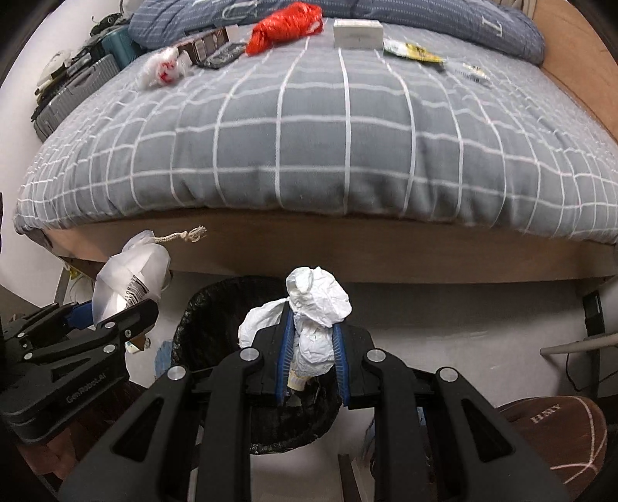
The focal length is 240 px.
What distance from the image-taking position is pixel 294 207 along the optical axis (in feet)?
0.591

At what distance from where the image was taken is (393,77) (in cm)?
16.1

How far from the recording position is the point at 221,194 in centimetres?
17.5

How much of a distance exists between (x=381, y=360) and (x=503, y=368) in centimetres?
72.9

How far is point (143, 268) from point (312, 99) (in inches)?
6.73

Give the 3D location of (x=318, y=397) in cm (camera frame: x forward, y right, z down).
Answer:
(30.2, 0.5, 21.4)

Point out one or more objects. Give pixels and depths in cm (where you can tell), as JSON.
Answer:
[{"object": "white box", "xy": [357, 33]}, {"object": "yellow wrapper", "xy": [413, 50]}, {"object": "white-and-red wad", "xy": [162, 69]}, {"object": "dark box", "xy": [204, 44]}, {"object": "crumpled white tissue", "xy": [313, 304], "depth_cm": 10.5}, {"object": "brown rug", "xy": [556, 436]}]

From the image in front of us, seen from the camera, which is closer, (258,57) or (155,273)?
(155,273)

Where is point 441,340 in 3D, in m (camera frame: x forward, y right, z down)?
(0.536, 0.335, 0.235)

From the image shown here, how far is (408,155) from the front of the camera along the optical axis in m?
0.150

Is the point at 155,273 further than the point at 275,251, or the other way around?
the point at 275,251

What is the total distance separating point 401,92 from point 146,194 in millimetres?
235

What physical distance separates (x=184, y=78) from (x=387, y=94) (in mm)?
275

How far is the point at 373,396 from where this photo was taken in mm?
62

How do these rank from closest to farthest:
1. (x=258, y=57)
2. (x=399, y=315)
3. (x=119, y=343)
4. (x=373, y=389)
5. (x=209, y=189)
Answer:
(x=373, y=389) < (x=119, y=343) < (x=209, y=189) < (x=258, y=57) < (x=399, y=315)

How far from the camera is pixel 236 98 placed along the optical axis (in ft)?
0.523

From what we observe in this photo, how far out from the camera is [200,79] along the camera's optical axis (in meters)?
0.216

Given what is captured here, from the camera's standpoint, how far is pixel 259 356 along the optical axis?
0.243 ft
